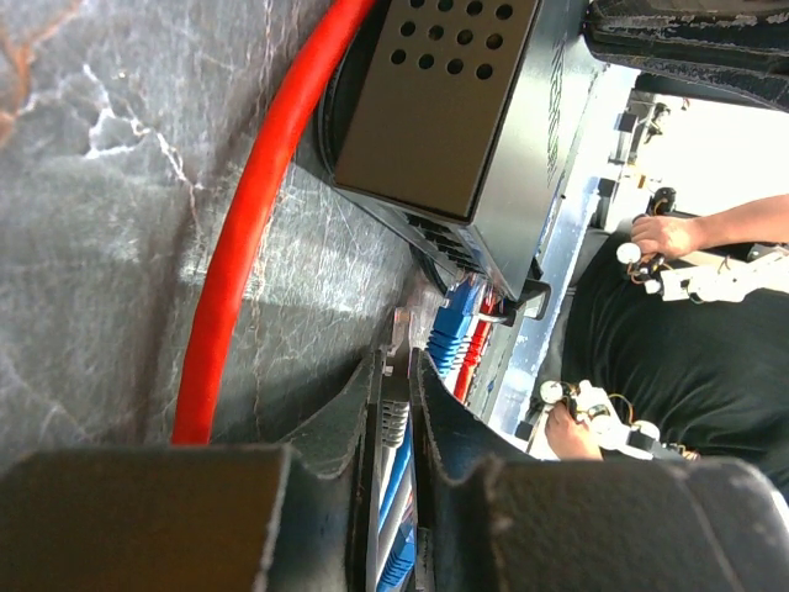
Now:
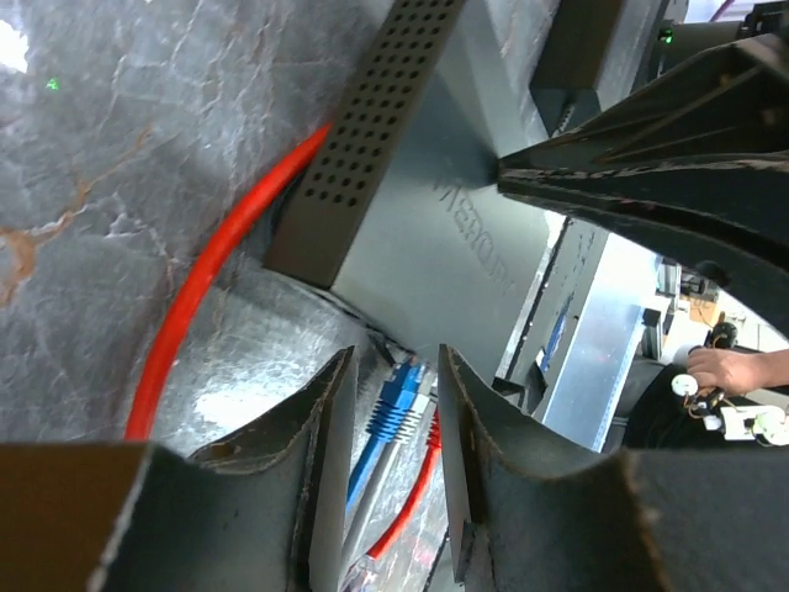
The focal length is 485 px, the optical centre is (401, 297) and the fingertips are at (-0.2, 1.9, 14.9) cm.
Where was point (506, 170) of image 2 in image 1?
[609, 19]
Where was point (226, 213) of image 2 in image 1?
[264, 98]
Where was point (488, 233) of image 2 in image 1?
[559, 111]
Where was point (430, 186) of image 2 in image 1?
[550, 44]
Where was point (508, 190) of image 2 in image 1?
[607, 49]
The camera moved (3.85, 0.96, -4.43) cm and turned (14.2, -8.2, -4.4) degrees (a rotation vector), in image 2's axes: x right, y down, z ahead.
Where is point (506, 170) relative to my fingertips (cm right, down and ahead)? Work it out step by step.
In image 1: (609, 19)
Lens distortion: small
Corrected for the turn = (609, 19) rotated by (-14.2, 8.2, 4.4) degrees = (687, 166)
Disparity in x = 687 - 506 = 181 px
Pixels from centre = 687 - 401 = 286 px
Depth = (focal length * move right - pixels from centre * move ahead) / disparity = (485 * 3.85 - 286 * (-4.43)) / 181 = (1867.25 - (-1266.98)) / 181 = 3134.23 / 181 = 17.3 cm
Right of the camera = (x - centre x) * depth / focal length = (506 - 401) * 17.3 / 485 = 3.7 cm
Down from the camera = (y - centre y) * depth / focal length = (170 - 297) * 17.3 / 485 = -4.5 cm
From the fingertips = (right, down, depth) - fingertips = (3.7, -4.5, 17.3) - (-0.2, 1.9, 14.9) = (3.9, -6.4, 2.4) cm
Would closing now pinch that exact spot? no
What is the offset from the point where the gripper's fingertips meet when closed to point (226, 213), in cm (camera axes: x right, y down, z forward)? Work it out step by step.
In image 1: (264, 98)
Lens distortion: small
Corrected for the turn = (264, 98) rotated by (-14.2, 8.2, 4.4) degrees = (353, 225)
Disparity in x = 353 - 226 = 127 px
Pixels from centre = 353 - 401 = -48 px
Depth = (focal length * move right - pixels from centre * move ahead) / disparity = (485 * 3.85 - (-48) * (-4.43)) / 127 = (1867.25 - 212.64) / 127 = 1654.61 / 127 = 13.0 cm
Right of the camera = (x - centre x) * depth / focal length = (226 - 401) * 13.0 / 485 = -4.7 cm
Down from the camera = (y - centre y) * depth / focal length = (213 - 297) * 13.0 / 485 = -2.3 cm
From the fingertips = (right, down, depth) - fingertips = (-4.7, -2.3, 13.0) - (-0.2, 1.9, 14.9) = (-4.5, -4.2, -1.9) cm
Would closing now pinch that exact spot? no
